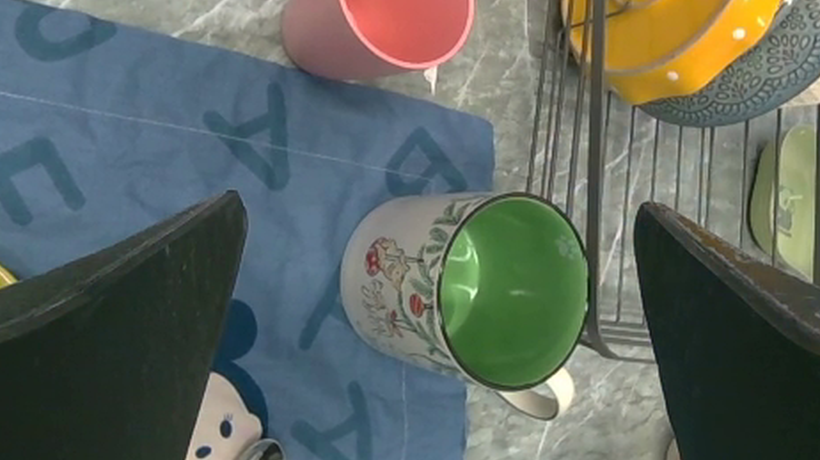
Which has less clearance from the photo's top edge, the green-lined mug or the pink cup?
the pink cup
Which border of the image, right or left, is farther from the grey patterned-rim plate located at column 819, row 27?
left
